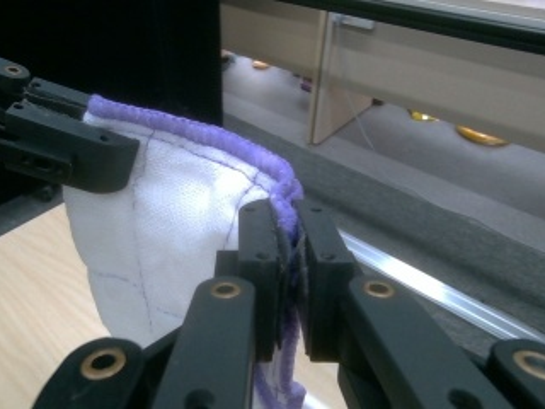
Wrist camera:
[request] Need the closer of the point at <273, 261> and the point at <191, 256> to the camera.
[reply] the point at <273, 261>
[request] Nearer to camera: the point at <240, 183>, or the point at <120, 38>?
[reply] the point at <240, 183>
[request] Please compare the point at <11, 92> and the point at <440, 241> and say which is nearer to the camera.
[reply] the point at <11, 92>
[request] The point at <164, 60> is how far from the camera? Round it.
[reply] 141 cm
